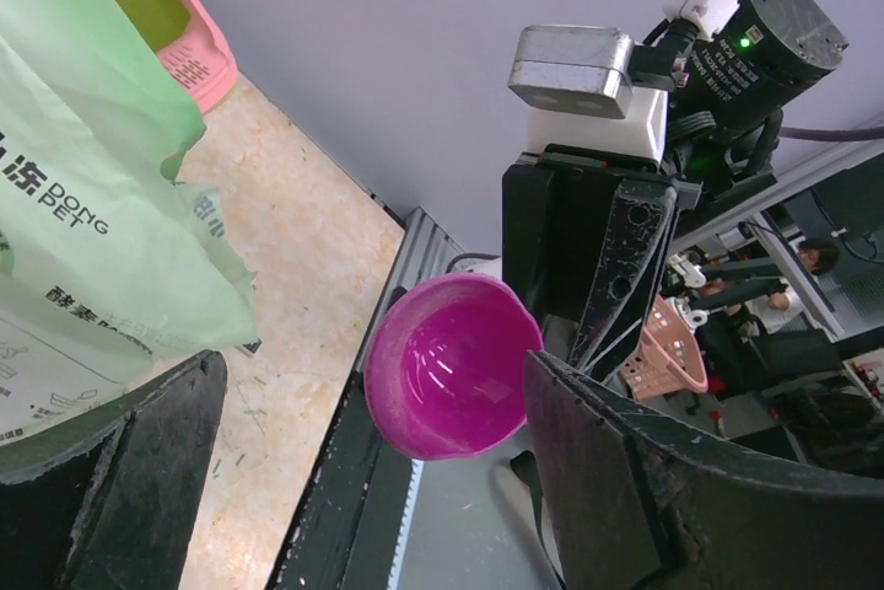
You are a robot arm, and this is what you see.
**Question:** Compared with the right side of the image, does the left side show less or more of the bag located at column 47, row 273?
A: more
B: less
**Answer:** A

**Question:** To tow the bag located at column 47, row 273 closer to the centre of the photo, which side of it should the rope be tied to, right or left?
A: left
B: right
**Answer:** B

